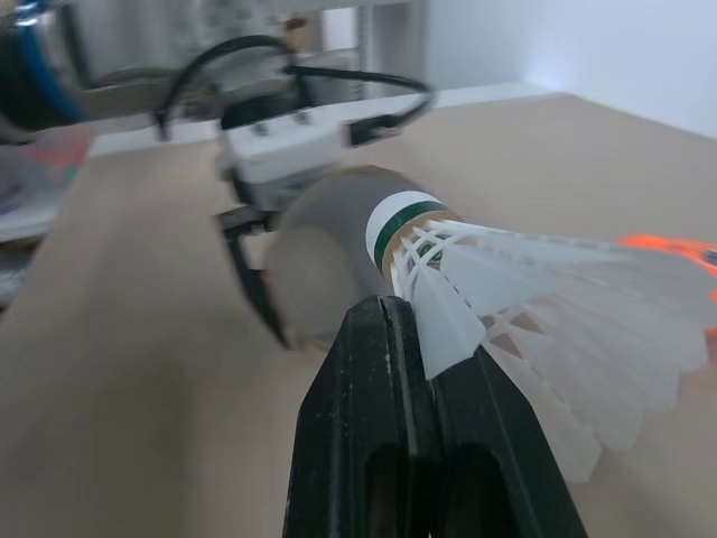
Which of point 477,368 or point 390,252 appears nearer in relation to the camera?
point 477,368

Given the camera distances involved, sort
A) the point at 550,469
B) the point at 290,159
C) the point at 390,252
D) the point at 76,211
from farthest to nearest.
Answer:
the point at 76,211 > the point at 290,159 > the point at 390,252 > the point at 550,469

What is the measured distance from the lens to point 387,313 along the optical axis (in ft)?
0.251

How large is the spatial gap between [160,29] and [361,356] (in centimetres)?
23.2

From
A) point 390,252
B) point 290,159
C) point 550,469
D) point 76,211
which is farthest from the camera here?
point 76,211

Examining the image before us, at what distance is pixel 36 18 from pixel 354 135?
0.175 meters

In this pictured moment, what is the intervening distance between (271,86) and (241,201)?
0.064 metres

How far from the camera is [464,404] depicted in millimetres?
60

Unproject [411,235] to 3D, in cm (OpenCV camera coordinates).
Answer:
(1.3, -0.9, 11.0)

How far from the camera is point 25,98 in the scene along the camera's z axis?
244 mm

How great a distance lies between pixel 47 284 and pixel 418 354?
13.79 inches

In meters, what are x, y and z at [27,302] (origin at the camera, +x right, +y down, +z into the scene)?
(-0.235, 0.022, 0.307)

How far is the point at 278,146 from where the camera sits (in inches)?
7.45

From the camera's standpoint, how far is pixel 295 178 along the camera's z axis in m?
0.201

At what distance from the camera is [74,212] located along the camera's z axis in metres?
0.419

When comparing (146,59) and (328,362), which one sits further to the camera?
(146,59)

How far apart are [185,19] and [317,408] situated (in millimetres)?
230

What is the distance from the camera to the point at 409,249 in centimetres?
10.4

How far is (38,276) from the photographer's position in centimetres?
33.1

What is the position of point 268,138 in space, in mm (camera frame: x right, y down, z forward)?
(-41, -59, 196)

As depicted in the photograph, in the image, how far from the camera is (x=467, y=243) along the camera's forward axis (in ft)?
0.318

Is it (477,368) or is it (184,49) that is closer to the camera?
(477,368)

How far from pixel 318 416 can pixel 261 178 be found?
0.499 feet
